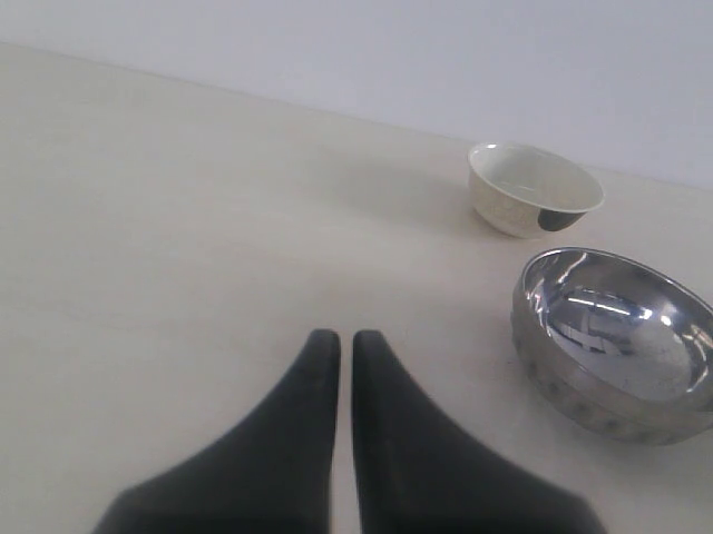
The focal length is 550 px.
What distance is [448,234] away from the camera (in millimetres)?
483

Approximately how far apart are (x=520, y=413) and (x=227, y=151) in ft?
1.19

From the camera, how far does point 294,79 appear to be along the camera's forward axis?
2.133 ft

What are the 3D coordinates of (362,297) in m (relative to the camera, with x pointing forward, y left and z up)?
(0.397, -0.006, -0.040)

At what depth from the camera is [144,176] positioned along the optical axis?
0.48 metres

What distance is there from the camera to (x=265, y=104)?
65.0cm

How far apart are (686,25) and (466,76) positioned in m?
0.22

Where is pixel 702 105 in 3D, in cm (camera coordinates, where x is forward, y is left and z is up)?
(61.7, -38.7, 15.3)

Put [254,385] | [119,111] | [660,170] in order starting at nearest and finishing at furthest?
[254,385] < [119,111] < [660,170]

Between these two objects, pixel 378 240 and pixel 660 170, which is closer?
pixel 378 240

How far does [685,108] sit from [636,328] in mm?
349

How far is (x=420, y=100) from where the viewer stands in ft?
2.14

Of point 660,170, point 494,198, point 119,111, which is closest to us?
point 494,198

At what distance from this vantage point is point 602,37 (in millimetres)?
586

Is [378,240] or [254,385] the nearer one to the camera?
[254,385]

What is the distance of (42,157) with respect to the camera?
478 millimetres

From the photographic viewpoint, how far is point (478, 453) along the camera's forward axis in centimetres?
6.7

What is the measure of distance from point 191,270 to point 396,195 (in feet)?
0.71

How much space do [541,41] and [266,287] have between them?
41.7 centimetres

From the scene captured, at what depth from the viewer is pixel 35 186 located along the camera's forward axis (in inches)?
17.39

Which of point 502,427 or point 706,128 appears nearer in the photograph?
point 502,427

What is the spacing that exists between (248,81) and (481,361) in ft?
1.48

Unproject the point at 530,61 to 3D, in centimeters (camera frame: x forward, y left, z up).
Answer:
(61.0, -19.5, 20.0)
